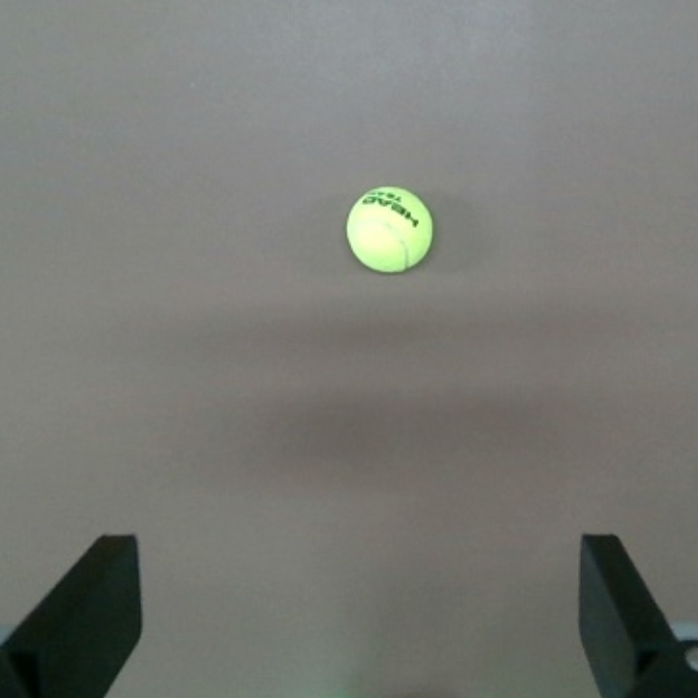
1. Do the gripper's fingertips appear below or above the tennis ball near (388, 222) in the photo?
Below.
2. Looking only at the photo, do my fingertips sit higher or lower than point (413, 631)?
Higher.
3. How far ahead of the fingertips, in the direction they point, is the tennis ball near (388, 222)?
Around 40.2 cm.
